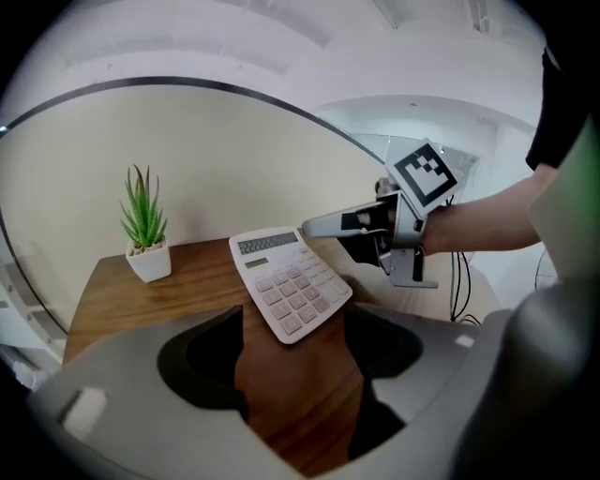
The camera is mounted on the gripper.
What is the distance between the camera and the calculator @ (292, 282)? Give it in millimeters.
Answer: 165 mm
What's the distance between the calculator @ (292, 282) and the spot at (332, 168)? Give it in millimeters.
Answer: 318 mm
Distance of the spot at (413, 212) from the lens? Give it in millimeters.
Answer: 114 mm
How far back from the lens is the spot at (193, 214)? Give it in millimeters.
Answer: 204 mm
What is the true 3D distance from the spot at (286, 253) to the spot at (193, 214)? Give it in millimeters.
Answer: 171 mm
The spot at (318, 232) is less than 110 mm from camera, true? Yes or no?
Answer: no
Estimate the camera's range to the spot at (305, 166). Give it in millimeters.
Answer: 300 mm
I need the actual distance from the spot at (413, 212) to the spot at (417, 197), not the on-screen one. Give it in millimeters.
Answer: 15 mm
